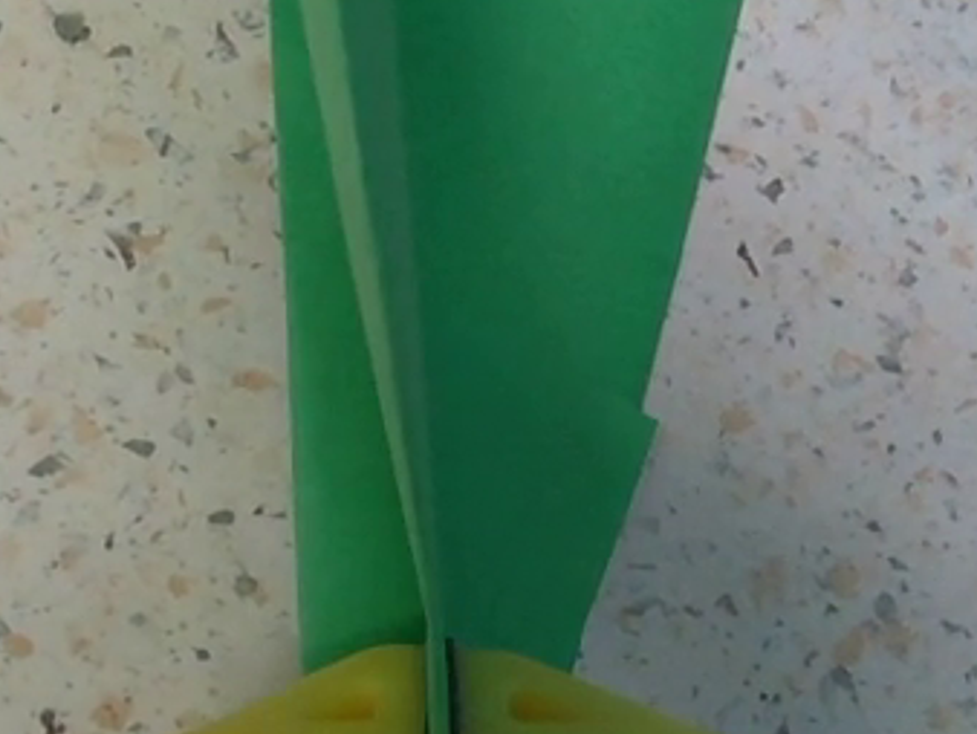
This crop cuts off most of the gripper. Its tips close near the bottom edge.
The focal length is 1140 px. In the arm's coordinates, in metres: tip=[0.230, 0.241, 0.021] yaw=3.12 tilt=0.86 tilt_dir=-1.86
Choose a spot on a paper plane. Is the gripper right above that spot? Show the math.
Paper plane: pixel (513, 21)
Where the gripper would land: (405, 712)
Gap right in the picture ≈ 0.011 m
Gap up in the picture ≈ 0.074 m
Picture right, in the arm's axes = (cos(yaw), sin(yaw)) = (cos(3.12), sin(3.12)) = (-1.000, 0.022)
Picture up, in the arm's axes = (-sin(yaw), cos(yaw)) = (-0.022, -1.000)
Move = gap right × picture right + gap up × picture up = 0.011 × (-1.000, 0.022) + 0.074 × (-0.022, -1.000) = (-0.013, -0.074) m
Goal = tip + move = (0.230, 0.241) + (-0.013, -0.074) = (0.217, 0.167) m
Distance to move = √((-0.013)² + (-0.074)²) = 0.075 m
Lined up (within 0.02 m)? 0.075 ≥ 0.02, so no
